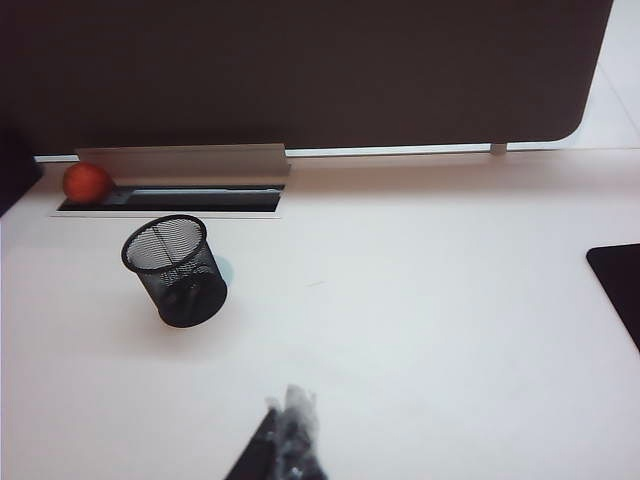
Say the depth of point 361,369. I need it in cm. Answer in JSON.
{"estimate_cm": 45.9}
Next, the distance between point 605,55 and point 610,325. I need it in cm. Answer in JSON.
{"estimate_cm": 65.9}
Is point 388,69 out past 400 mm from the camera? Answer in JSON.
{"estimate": true}
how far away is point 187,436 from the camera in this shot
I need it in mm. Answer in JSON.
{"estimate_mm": 430}
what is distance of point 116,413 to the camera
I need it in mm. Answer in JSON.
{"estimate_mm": 458}
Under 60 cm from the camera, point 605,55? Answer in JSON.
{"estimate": false}
